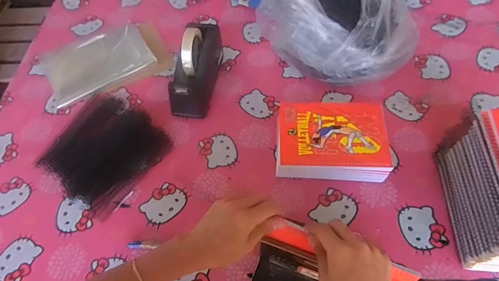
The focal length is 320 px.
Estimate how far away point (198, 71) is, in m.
0.664
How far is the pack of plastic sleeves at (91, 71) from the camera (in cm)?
80.7
